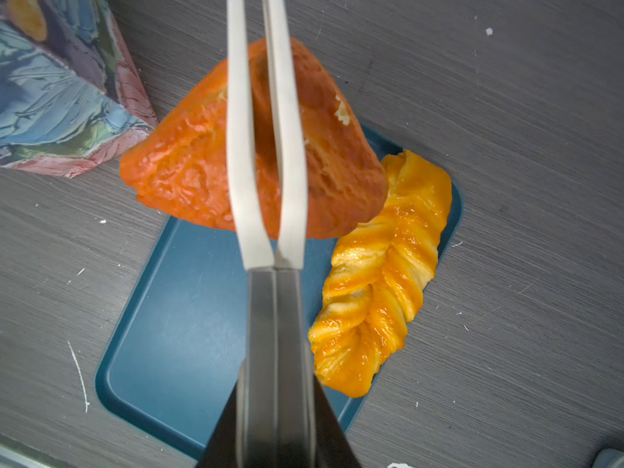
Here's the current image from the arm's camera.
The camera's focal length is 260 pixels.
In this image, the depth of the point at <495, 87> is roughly 12.1 inches.
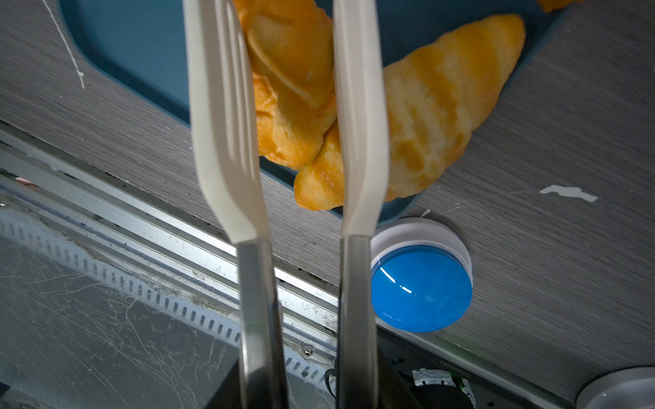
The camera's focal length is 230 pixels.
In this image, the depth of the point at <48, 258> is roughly 10.4 inches.
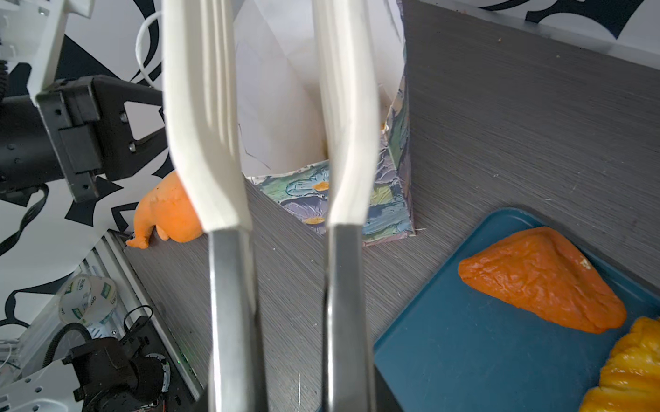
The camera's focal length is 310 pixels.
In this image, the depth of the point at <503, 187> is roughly 17.3 inches.
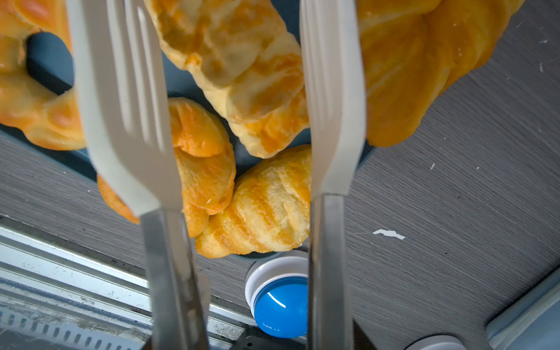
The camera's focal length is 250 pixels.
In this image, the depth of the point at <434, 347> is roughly 12.9 inches.
